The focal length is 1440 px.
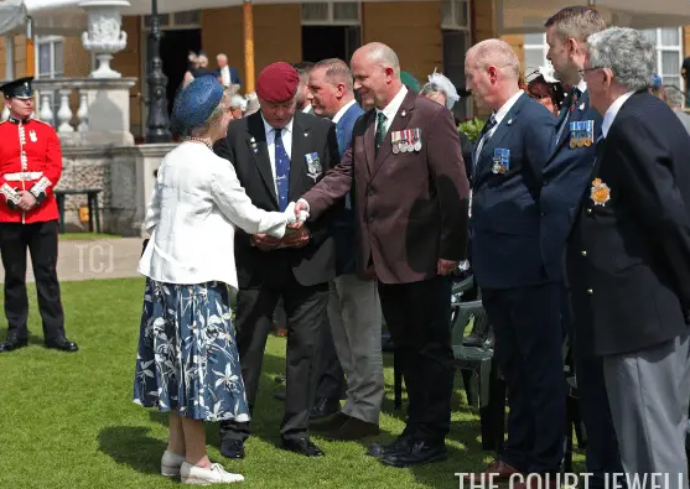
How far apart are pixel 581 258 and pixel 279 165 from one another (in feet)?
8.59

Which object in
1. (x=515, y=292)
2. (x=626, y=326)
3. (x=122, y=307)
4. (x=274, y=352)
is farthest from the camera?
(x=122, y=307)

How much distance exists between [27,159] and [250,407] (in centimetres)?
407

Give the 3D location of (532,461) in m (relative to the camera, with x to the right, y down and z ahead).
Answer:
(0.82, 0.95, 6.31)

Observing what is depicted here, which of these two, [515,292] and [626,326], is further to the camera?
[515,292]

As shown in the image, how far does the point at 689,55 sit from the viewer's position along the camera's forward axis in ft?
101

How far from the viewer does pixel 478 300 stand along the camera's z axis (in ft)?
27.7

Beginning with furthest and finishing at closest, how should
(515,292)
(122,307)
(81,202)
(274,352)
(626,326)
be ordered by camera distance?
(81,202) > (122,307) > (274,352) > (515,292) > (626,326)

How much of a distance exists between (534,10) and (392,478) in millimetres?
18209

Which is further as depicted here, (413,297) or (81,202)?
(81,202)

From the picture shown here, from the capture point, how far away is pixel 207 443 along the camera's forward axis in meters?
7.46

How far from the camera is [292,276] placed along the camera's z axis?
7220mm

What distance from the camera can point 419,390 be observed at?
706 centimetres

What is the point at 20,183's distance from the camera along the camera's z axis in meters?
10.5

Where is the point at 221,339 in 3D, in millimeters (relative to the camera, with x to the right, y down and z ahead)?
(-564, 434, 6543)

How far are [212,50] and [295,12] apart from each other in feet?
5.29

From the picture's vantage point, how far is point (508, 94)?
21.0 ft

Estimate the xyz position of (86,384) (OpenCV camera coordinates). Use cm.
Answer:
(-166, 90, 920)

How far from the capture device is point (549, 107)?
805 centimetres

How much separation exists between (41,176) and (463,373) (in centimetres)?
392

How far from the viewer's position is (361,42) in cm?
2556

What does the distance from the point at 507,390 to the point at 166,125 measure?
1400 cm

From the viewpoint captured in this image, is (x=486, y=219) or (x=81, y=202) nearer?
(x=486, y=219)
